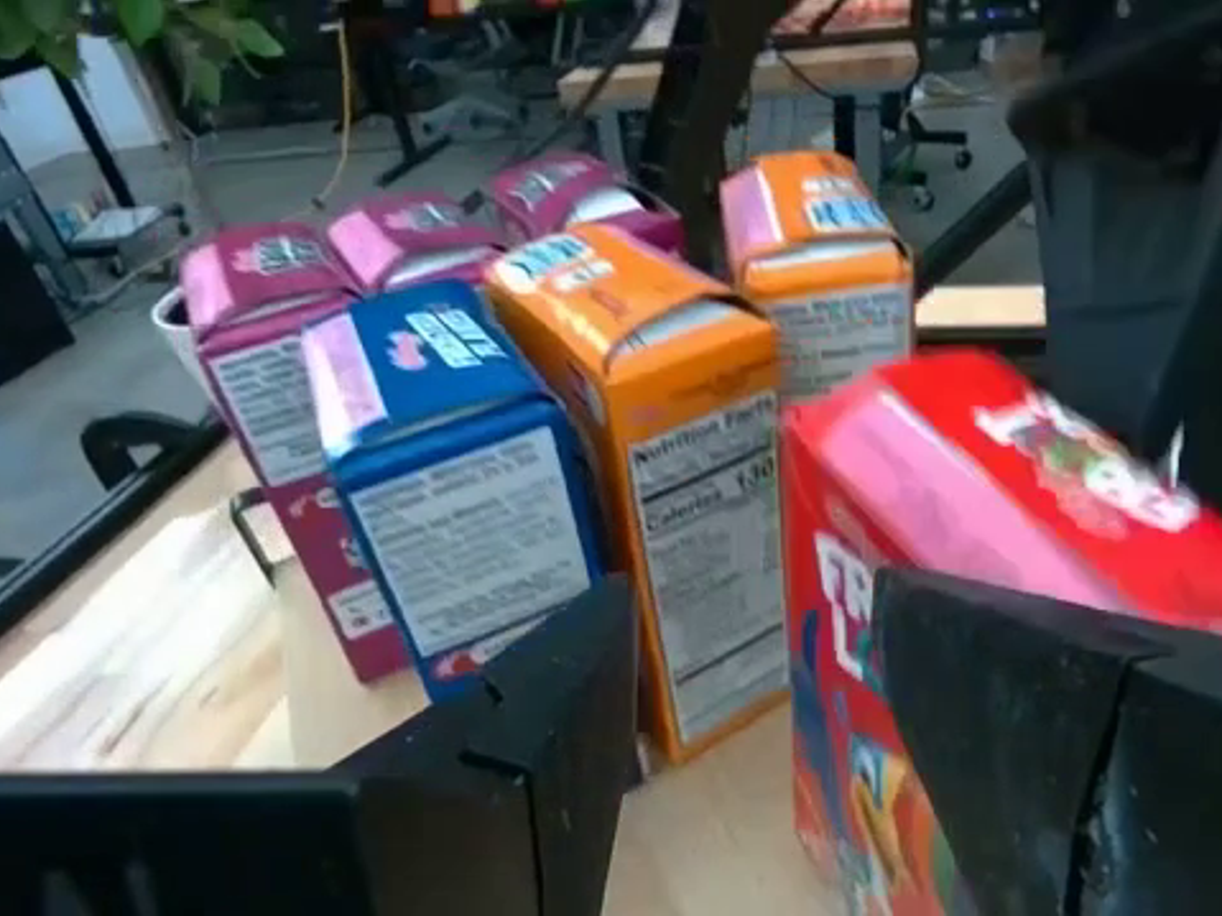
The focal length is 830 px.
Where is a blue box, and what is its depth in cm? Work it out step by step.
Location: (450, 440)
Edges: (349, 523), (565, 419)
Size in the image = √((565 − 349)² + (523 − 419)²) = 240 px
Real size ≈ 4.3 cm
Depth = focal length × real size / size in the image = 830 × 4.3 / 240 = 14.9 cm
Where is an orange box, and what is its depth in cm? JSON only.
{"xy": [817, 256], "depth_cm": 18.5}
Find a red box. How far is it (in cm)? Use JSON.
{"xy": [950, 478], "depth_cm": 11.2}
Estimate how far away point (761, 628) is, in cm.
21.1
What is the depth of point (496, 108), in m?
3.695
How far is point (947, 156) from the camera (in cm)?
304.3
